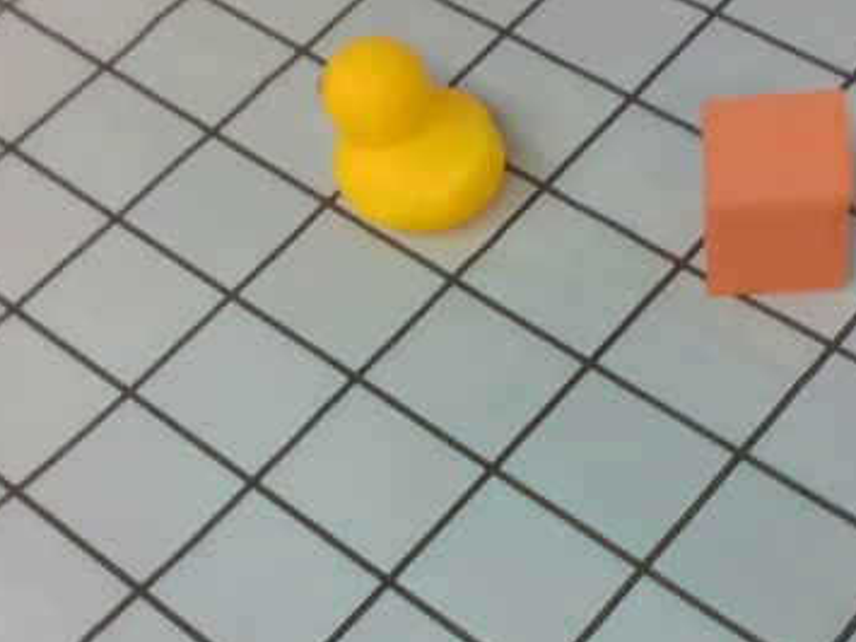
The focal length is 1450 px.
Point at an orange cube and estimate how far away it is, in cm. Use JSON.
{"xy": [775, 150], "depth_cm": 36.1}
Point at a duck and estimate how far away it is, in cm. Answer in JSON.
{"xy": [420, 146], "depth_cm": 39.7}
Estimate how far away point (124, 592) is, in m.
0.37
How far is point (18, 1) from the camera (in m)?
0.47
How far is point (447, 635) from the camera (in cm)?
34.9
